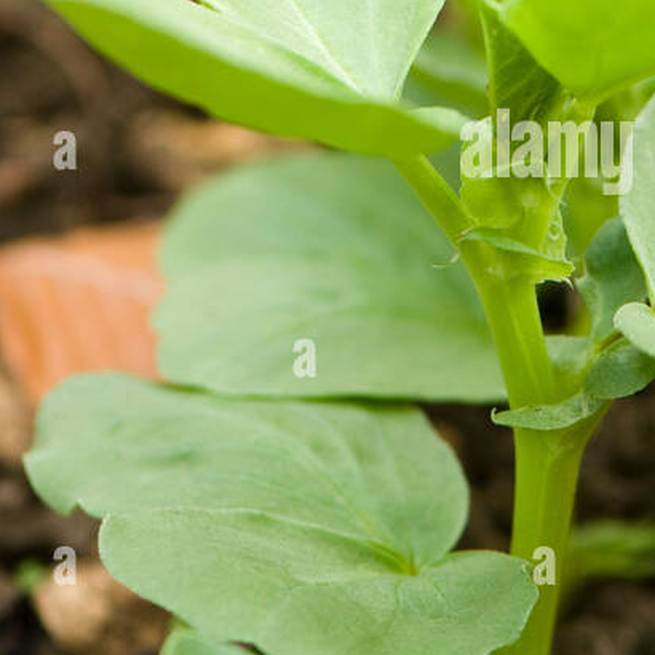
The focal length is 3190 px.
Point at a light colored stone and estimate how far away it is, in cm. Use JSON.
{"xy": [98, 619], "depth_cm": 41.4}
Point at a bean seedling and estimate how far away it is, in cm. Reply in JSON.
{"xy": [558, 157], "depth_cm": 34.1}
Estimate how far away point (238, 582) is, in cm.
34.0
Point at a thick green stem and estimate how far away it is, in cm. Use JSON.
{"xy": [534, 492], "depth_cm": 35.4}
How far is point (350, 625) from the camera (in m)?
0.34
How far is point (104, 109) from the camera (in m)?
0.51
